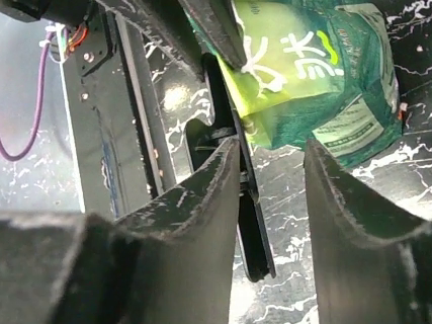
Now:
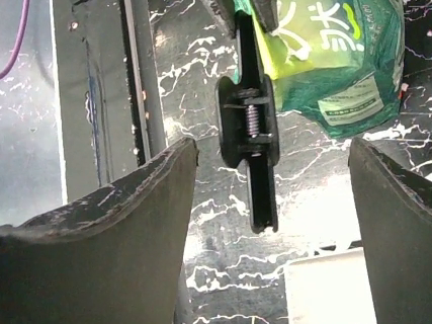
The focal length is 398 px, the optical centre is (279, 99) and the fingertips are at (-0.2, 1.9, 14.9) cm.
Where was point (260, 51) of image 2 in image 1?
[229, 89]
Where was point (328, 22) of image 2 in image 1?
[302, 52]
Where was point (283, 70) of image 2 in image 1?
[255, 104]
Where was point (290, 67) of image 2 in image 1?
[263, 100]
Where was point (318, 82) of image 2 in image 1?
[303, 113]
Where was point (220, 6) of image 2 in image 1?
[180, 51]
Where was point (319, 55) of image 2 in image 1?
[295, 85]
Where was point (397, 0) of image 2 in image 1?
[376, 21]
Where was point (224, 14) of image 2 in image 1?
[186, 59]
